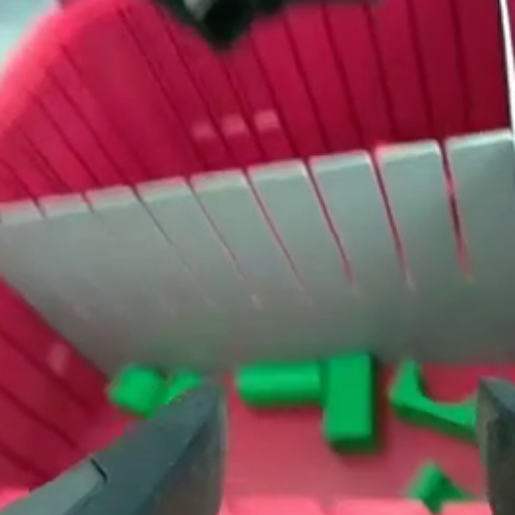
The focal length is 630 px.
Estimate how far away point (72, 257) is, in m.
0.359
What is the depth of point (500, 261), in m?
0.315
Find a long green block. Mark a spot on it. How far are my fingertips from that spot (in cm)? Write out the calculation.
Where the fingertips would meet: pixel (367, 411), depth ≈ 10.9 cm
Long green block: pixel (350, 416), depth ≈ 37.6 cm
Forward = object depth − fingertip depth = 37.6 − 10.9 = 26.7 cm
Right of the fingertips ≈ 1.6 cm
Down from the fingertips ≈ 4.9 cm
Straight-line distance = √(forward² + right² + down²) = √(26.7² + 1.6² + 4.9²) = 27.2 cm
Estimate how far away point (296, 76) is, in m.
0.463
